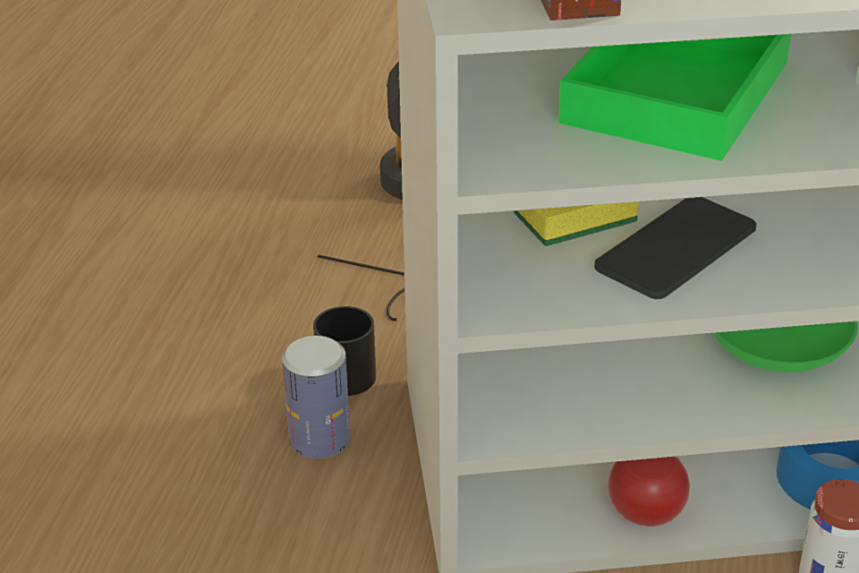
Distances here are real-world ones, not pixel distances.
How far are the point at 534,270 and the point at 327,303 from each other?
0.52m

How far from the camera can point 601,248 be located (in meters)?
1.37

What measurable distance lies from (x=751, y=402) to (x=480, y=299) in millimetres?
297

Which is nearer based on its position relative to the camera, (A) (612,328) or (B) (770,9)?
(B) (770,9)

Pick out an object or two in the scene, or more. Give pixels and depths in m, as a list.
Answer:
- can (316, 397): 1.532 m
- tray (677, 81): 1.330 m

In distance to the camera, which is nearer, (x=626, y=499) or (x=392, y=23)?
(x=626, y=499)

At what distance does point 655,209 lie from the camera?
1.43 meters

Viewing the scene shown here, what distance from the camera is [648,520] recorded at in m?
1.45

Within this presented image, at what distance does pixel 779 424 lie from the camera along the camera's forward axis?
4.544 ft

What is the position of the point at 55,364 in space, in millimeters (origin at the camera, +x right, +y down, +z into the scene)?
(-434, 91, 1724)

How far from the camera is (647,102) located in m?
1.23

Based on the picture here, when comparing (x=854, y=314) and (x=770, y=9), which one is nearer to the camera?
(x=770, y=9)

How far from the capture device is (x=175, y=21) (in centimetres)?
246.4

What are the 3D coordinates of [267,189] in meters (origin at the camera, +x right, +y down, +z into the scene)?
(-0.221, -0.133, 2.032)

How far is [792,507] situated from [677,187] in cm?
45.4

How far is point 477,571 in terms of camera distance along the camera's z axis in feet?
4.71

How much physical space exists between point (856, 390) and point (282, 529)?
0.58 metres

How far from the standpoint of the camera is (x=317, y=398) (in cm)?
153.4
